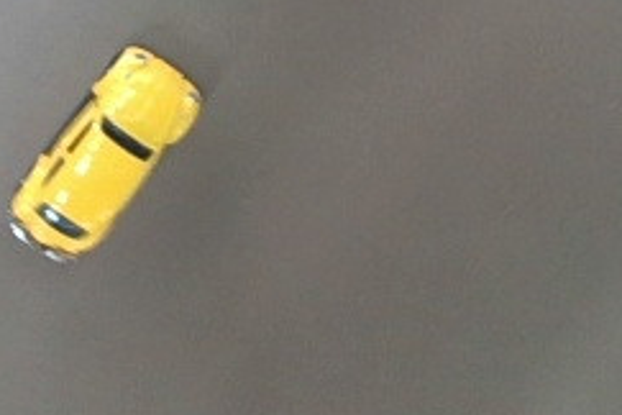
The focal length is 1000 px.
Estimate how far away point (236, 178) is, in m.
0.502
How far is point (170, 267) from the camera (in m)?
0.506
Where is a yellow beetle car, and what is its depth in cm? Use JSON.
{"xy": [108, 149], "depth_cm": 45.6}
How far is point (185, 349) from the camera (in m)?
0.514
